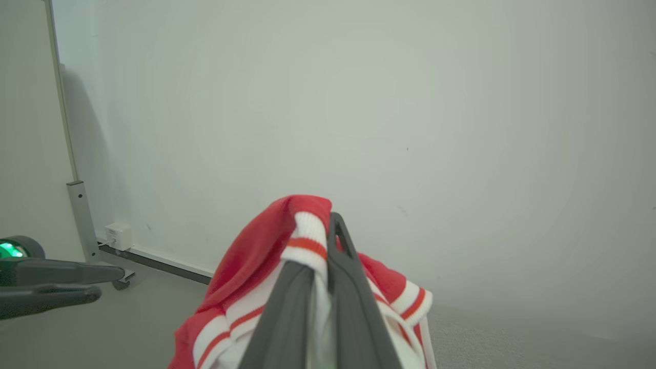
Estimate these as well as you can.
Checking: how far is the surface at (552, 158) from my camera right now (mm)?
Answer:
513 mm
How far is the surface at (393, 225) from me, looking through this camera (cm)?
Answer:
66.3 cm
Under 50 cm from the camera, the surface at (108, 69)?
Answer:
No
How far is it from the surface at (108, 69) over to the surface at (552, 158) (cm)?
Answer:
127.8 cm
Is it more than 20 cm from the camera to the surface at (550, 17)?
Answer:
Yes
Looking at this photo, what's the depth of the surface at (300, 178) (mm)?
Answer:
703 mm
